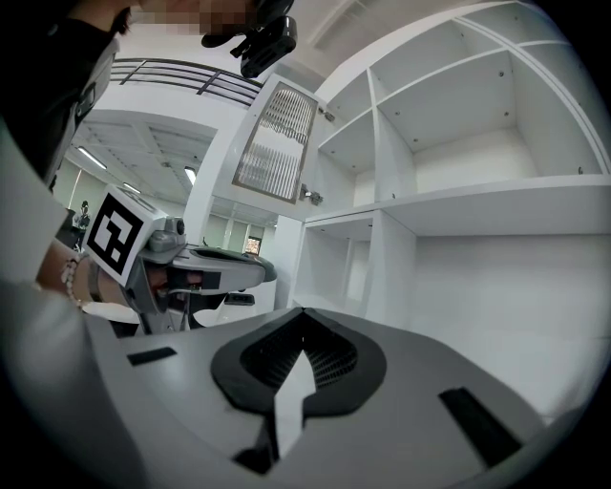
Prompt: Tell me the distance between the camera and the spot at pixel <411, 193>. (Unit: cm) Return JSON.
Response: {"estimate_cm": 35.6}

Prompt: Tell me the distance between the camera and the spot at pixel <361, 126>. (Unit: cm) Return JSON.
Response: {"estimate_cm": 37.9}

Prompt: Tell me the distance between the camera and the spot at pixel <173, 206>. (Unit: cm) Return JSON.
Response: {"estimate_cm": 377.7}

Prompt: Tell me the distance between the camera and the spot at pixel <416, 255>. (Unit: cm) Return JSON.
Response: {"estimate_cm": 36.6}

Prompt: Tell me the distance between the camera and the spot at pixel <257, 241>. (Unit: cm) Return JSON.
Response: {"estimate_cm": 636.2}

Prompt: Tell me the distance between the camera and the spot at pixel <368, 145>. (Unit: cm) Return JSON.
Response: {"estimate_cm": 45.2}

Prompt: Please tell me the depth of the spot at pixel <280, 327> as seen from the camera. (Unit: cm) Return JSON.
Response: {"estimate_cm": 7.3}

